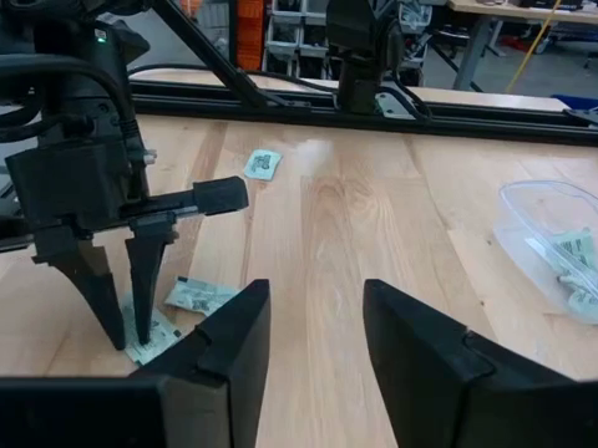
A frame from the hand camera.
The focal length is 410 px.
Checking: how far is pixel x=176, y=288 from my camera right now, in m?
0.304 metres.
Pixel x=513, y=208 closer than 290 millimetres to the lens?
No.
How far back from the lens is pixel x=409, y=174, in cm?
47.7 centimetres.
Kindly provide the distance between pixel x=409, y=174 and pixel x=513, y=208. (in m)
0.115 metres.
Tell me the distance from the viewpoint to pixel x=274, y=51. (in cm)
201.1 centimetres.
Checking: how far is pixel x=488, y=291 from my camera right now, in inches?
13.4 inches.
